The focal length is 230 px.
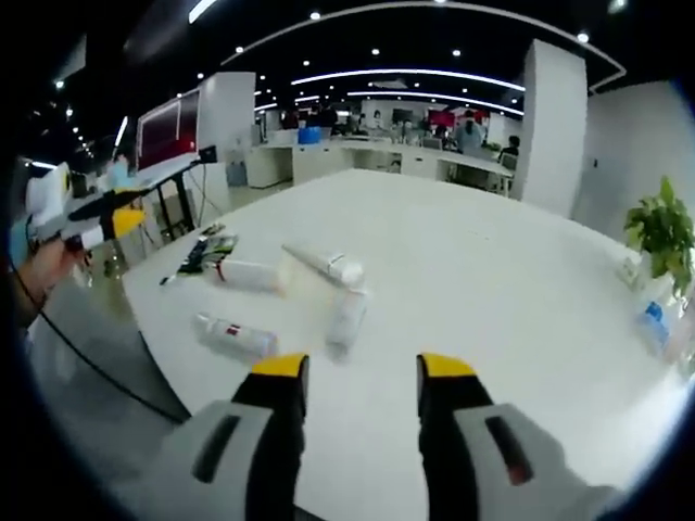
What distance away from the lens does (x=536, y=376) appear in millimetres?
190

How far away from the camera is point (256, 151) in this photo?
319.2 centimetres

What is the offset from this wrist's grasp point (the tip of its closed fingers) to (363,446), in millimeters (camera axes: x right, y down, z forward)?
(-8, 116, 22)

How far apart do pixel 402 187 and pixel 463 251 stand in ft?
1.652

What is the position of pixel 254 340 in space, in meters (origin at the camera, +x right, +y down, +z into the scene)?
(-0.115, 0.093, 0.218)

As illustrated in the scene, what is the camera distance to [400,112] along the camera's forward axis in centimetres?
464.5

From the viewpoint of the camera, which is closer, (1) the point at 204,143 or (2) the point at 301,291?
(2) the point at 301,291

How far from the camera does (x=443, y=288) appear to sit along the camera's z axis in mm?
347

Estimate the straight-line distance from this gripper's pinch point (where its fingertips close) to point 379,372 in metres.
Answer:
0.118

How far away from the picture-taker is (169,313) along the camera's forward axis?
26.1 cm

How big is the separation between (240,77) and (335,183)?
4.597 meters

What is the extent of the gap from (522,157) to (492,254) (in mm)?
2632

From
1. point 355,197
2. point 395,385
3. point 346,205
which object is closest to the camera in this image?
point 395,385

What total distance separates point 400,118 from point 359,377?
5752 mm

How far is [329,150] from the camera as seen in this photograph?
8.724 feet

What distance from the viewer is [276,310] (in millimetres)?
295

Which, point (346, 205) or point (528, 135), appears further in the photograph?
point (528, 135)

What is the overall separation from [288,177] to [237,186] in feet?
3.352

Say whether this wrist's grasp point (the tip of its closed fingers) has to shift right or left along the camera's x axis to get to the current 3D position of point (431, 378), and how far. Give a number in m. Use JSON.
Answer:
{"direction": "right", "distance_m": 0.019}

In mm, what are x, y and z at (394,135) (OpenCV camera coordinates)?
(817, -2816, 4770)

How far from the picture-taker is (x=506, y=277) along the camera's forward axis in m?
0.371

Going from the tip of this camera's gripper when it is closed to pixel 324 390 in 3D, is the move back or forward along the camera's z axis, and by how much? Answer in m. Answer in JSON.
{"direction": "forward", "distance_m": 0.073}

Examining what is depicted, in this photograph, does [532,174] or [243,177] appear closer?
[532,174]

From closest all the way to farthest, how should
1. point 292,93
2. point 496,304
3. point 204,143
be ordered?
point 496,304 < point 204,143 < point 292,93

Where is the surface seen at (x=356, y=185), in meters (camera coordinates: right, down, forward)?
(-0.012, -0.277, 0.871)

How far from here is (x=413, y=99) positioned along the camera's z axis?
14.634 ft

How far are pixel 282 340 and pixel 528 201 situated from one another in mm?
2785
